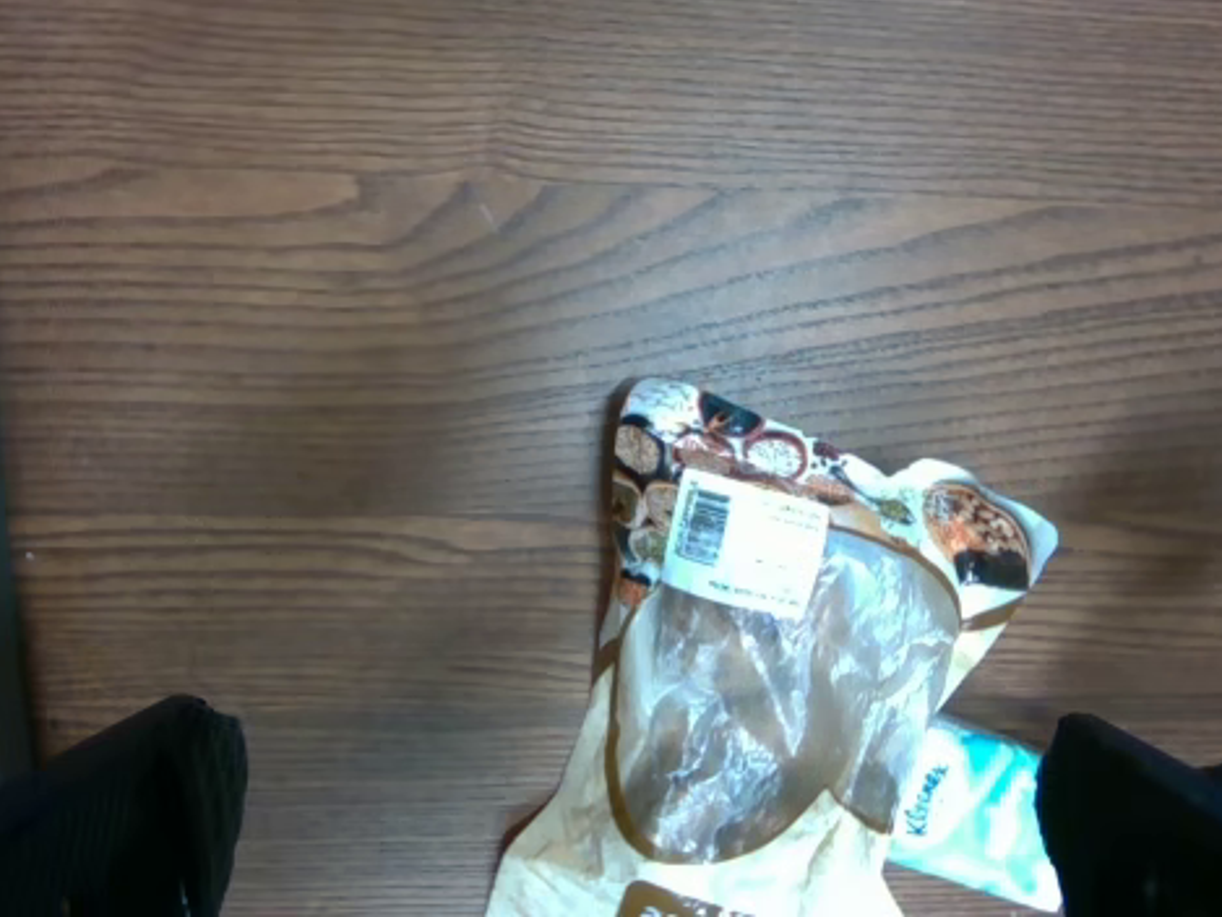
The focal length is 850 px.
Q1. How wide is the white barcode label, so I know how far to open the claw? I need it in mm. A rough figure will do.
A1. 48 millimetres

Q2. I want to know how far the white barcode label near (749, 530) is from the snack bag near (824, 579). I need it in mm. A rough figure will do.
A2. 29 millimetres

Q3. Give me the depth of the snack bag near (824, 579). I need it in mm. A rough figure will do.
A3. 271 millimetres

